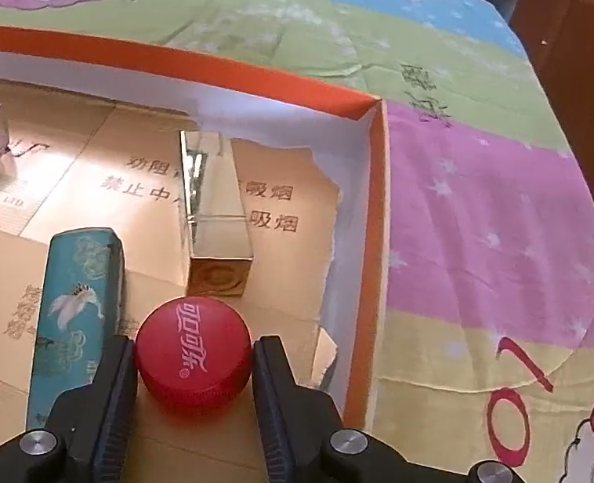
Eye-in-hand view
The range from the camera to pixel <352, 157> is 187 mm.
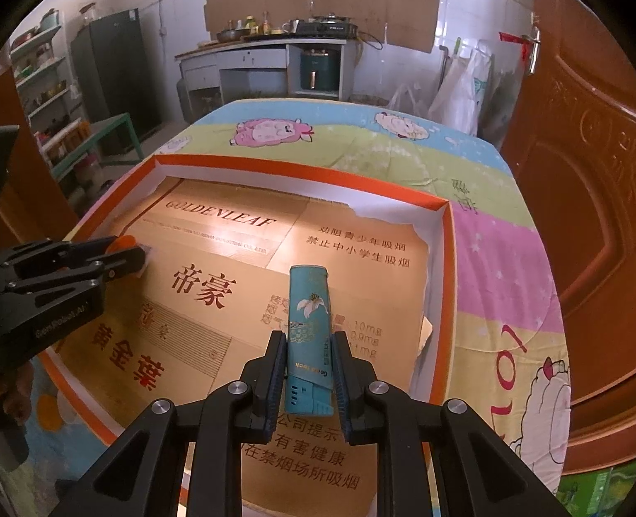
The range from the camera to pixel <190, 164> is 226 mm.
